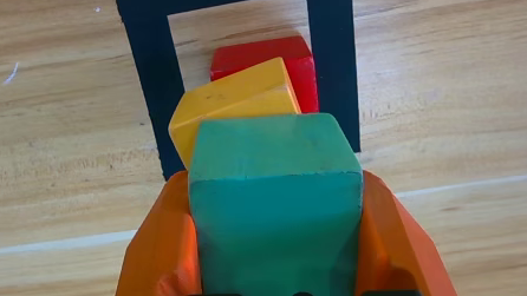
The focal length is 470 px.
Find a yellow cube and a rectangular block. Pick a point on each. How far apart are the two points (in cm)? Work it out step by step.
Yellow cube: pixel (259, 91), depth ≈ 14.3 cm
Rectangular block: pixel (277, 179), depth ≈ 11.3 cm
Difference across the image ≈ 2.6 cm
Depth difference = 14.3 - 11.3 = 3.0 cm
Total distance = √(difference across the image² + depth difference²) = √(2.6² + 3.0²) = 4.0 cm
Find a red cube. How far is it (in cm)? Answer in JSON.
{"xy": [233, 59], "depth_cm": 19.1}
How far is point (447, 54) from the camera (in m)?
0.21
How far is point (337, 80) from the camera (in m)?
0.22
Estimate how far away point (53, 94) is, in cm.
22.4
